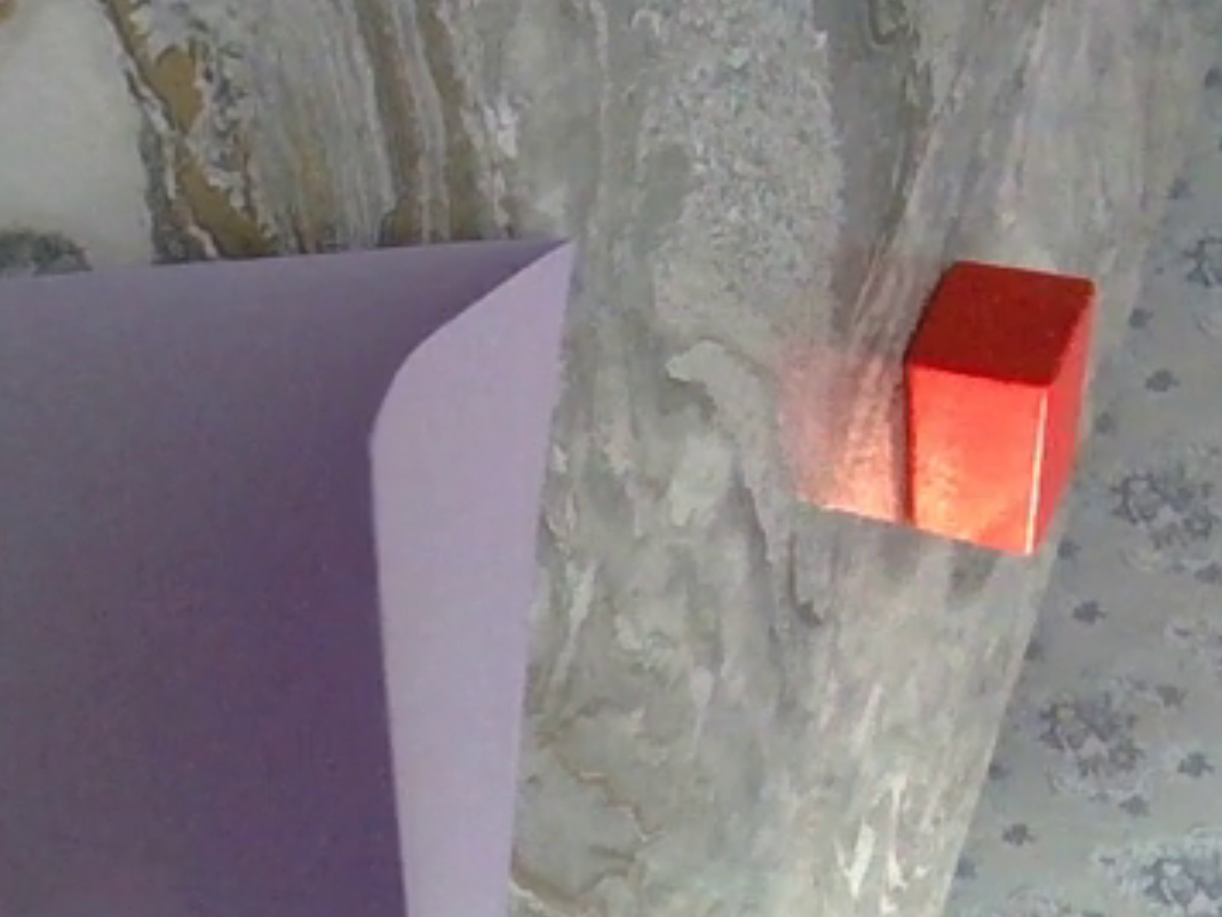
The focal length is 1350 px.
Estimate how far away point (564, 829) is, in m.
0.196
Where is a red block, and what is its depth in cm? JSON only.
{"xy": [997, 400], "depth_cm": 27.4}
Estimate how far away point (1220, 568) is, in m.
0.627
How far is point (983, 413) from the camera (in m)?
0.280
